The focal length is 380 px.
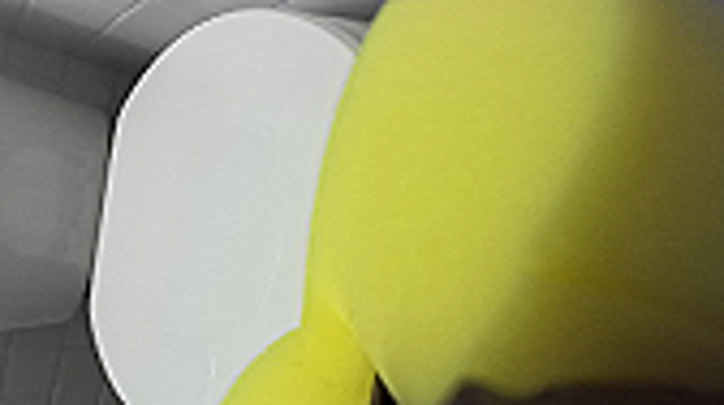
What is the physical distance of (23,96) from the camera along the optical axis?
52.5 cm

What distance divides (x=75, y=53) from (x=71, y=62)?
19 millimetres

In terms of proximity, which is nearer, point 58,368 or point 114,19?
point 114,19

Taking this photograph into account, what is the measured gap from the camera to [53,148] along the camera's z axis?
1.745 feet

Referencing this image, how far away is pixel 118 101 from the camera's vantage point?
734 mm

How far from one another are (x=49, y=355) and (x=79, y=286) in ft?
0.85

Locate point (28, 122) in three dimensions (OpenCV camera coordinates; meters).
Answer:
(-0.448, -0.115, 0.517)

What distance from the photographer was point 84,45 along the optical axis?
0.62 metres

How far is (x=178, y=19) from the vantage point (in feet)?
1.49

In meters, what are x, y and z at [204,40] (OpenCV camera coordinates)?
(-0.130, -0.146, 0.333)

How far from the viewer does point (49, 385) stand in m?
0.70

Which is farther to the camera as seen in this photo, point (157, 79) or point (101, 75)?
point (101, 75)

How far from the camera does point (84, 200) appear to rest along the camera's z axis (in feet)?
1.81

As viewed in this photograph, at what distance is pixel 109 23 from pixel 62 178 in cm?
22.7

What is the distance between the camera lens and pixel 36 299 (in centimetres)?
53.6

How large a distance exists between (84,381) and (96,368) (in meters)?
0.03

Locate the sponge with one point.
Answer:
(519,196)

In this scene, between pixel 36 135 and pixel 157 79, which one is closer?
pixel 157 79
